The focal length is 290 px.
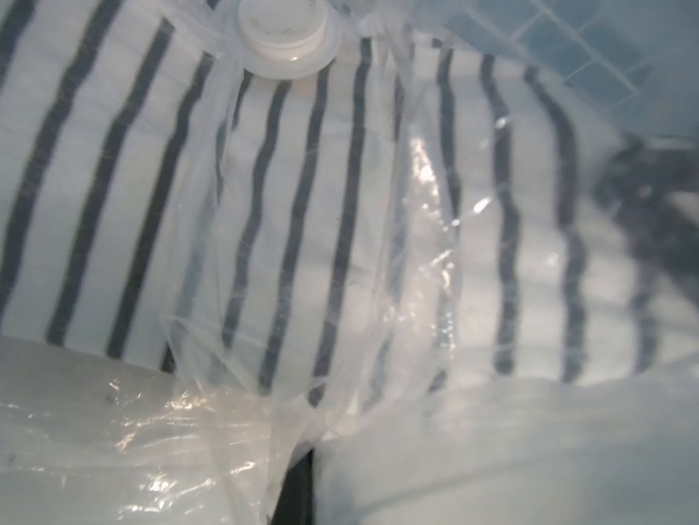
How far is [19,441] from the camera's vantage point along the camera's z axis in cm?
10.7

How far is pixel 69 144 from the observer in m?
0.13

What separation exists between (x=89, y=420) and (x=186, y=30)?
20.3cm

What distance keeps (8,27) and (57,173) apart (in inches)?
2.82

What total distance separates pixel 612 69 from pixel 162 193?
0.62 m

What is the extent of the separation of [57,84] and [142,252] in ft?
0.29

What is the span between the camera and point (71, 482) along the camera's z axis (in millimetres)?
113

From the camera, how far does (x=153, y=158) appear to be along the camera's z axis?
0.483 feet

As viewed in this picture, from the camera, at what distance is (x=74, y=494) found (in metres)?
0.11

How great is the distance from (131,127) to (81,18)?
0.06m

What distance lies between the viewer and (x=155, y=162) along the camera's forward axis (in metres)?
0.15

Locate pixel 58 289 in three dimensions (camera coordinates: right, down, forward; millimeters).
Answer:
(-134, 12, 121)

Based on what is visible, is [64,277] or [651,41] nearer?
[64,277]

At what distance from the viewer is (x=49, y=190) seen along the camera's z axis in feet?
0.41

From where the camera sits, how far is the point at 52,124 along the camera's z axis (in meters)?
0.13

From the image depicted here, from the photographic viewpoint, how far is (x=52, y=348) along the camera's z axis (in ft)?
0.38

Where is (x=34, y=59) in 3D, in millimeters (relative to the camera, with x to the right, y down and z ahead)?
(-155, -94, 129)

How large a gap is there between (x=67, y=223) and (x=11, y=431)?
3.38 inches

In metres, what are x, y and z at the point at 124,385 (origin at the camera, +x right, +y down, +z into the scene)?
(-0.107, 0.054, 0.127)

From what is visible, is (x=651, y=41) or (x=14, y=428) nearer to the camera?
(x=14, y=428)
